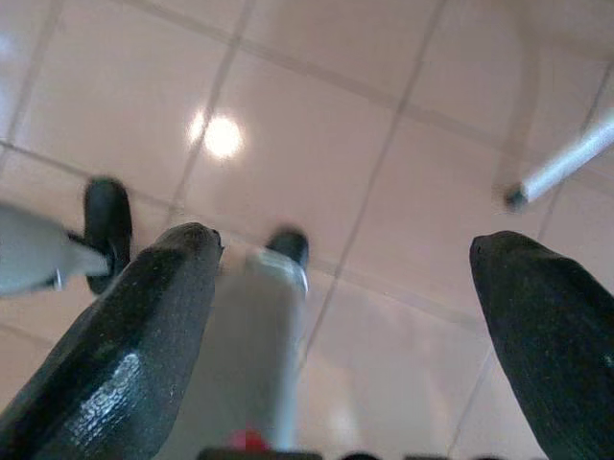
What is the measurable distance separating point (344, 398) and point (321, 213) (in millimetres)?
309

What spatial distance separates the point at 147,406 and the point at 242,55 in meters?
0.627

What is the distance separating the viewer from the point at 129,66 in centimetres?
61.4

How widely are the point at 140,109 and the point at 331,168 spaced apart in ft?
1.040

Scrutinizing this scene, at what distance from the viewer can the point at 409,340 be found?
635mm

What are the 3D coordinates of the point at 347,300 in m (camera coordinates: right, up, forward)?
(0.069, -0.126, 0.631)

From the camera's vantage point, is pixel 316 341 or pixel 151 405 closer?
pixel 151 405

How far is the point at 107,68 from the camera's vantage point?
61.4 cm

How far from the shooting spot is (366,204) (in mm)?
623

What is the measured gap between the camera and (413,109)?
0.611 metres

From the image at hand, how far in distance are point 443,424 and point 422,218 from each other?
0.344m

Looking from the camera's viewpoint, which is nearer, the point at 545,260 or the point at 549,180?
the point at 545,260

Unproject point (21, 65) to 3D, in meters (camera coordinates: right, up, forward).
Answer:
(-0.447, 0.247, 0.614)

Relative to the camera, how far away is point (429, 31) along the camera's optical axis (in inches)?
23.84

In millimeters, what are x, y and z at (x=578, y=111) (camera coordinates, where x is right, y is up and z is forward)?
(428, 174, 605)

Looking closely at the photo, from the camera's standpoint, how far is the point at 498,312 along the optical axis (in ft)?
0.286

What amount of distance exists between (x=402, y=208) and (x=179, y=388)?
22.73 inches

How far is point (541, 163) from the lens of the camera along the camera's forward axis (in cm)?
60.8

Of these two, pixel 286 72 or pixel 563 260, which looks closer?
pixel 563 260

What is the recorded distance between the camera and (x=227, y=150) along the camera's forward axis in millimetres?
620

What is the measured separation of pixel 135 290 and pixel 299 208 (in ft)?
1.834
